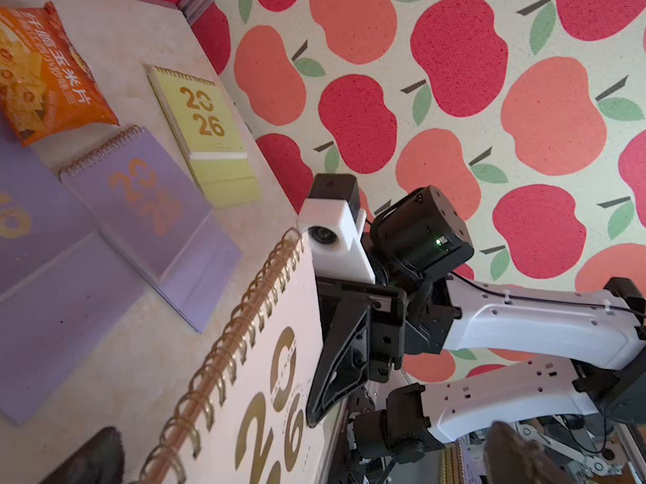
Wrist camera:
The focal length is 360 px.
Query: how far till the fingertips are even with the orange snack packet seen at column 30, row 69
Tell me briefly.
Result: Around 29.6cm forward.
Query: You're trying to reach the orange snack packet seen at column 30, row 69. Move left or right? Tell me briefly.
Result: Hmm, left.
